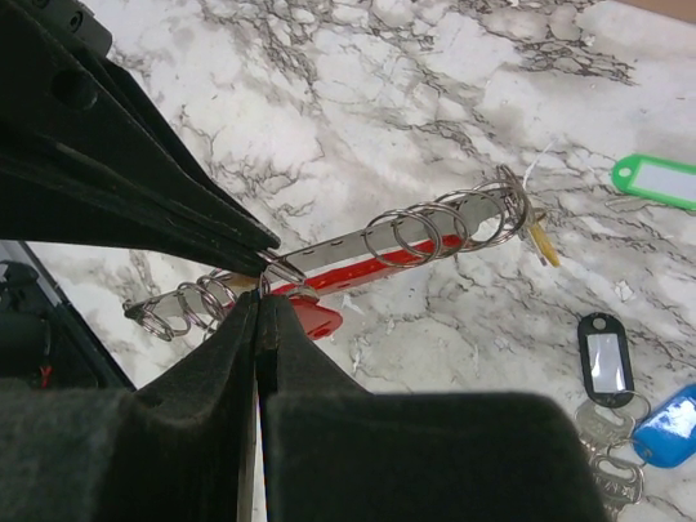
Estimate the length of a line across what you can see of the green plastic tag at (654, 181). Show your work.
True span ≈ 2.2 cm
Edge pixels: (651, 198), (660, 158)
Apparent span = √((660 - 651)² + (198 - 158)²) = 41 px
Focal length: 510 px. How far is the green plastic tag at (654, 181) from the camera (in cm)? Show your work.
Distance = focal length · true span / apparent span = 510 · 2.2 / 41 = 27.4 cm
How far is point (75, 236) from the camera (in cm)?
11.8
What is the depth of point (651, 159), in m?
0.269
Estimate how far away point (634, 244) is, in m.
0.268
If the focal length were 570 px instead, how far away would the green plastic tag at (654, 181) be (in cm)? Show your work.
Distance = focal length · true span / apparent span = 570 · 2.2 / 41 = 30.6 cm
